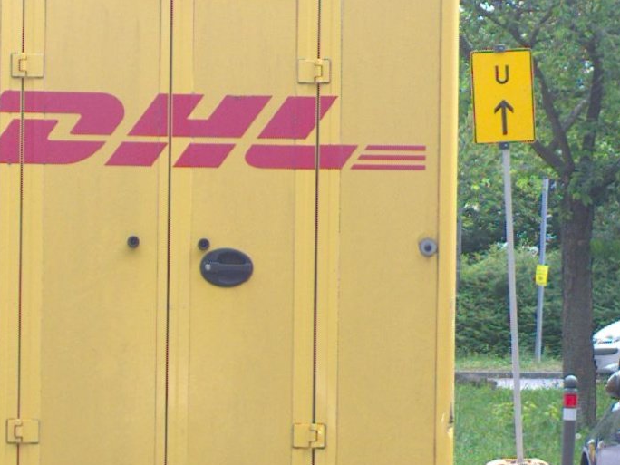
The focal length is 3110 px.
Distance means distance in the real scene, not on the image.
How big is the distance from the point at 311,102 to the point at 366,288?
678 mm

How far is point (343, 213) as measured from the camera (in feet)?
35.6

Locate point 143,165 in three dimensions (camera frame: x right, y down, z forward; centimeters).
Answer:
(-59, -24, 1093)

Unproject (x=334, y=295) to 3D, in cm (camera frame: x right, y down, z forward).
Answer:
(9, 22, 1095)

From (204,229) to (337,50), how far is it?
78cm

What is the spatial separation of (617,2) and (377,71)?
16154 mm

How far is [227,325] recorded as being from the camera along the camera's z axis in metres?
10.9

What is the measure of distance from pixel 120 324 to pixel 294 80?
105 cm

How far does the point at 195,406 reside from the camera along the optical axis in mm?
10932

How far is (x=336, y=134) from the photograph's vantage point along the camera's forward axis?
35.9 ft

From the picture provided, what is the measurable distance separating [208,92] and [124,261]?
2.23ft

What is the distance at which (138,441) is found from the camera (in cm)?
1089

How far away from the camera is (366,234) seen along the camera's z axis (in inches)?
430

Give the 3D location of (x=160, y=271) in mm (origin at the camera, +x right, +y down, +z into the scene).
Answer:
(-524, 137, 10906)

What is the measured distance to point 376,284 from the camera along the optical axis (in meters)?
10.9

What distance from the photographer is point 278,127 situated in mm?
10948

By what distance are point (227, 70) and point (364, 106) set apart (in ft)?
1.65

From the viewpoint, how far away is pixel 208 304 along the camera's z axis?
10917 millimetres
